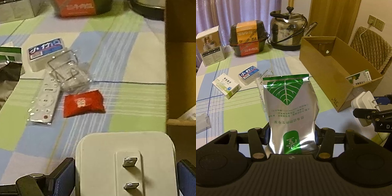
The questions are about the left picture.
Query: Guess the length of the red packet located at (82, 103). Measure in centimeters. No need to be exact.
Result: 7 centimeters.
Query: Need depth of the white plug charger located at (101, 157) from the camera. Measure in centimeters. No need to be exact.
Result: 12 centimeters.
Query: Quick one: is the red packet located at (82, 103) under 2 centimeters wide? Reply YES or NO.
Result: NO.
Query: Estimate depth: the red packet located at (82, 103). Measure in centimeters. No need to be exact.
Result: 41 centimeters.
